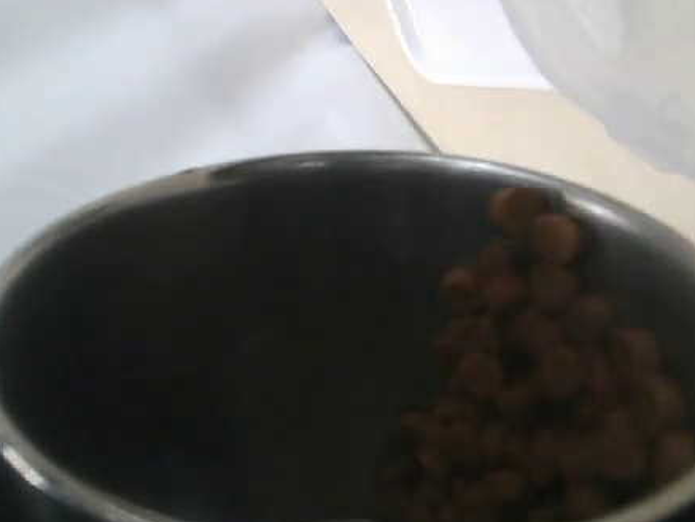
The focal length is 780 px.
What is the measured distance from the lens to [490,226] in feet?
0.43

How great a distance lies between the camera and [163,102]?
572 millimetres

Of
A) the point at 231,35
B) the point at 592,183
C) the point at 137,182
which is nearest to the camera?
the point at 592,183

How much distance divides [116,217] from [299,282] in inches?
1.31

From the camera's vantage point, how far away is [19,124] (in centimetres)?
55.7

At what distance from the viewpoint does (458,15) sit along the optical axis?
449 mm

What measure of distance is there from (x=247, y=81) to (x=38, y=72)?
14.7 cm

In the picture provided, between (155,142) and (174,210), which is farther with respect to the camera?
(155,142)

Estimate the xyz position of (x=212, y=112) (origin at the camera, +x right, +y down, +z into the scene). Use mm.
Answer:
(-98, -108, 572)

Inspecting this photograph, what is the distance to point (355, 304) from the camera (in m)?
0.14

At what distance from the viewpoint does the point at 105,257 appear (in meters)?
0.12

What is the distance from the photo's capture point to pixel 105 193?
54.8 centimetres

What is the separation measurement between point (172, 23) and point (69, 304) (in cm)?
51.8

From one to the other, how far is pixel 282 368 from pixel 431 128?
17.31 inches

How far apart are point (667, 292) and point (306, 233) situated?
6.0 cm

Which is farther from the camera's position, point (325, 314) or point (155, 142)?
point (155, 142)

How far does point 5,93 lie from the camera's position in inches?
22.20

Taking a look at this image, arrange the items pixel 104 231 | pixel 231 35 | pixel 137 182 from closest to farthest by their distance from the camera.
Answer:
pixel 104 231 < pixel 137 182 < pixel 231 35

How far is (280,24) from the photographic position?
1.967 ft

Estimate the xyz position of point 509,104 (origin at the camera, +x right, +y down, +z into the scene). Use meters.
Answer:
(0.096, -0.092, 0.458)

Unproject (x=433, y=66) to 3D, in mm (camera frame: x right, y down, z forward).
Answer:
(55, -125, 499)

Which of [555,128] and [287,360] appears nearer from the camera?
[287,360]

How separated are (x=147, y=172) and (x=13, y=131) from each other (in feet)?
0.32
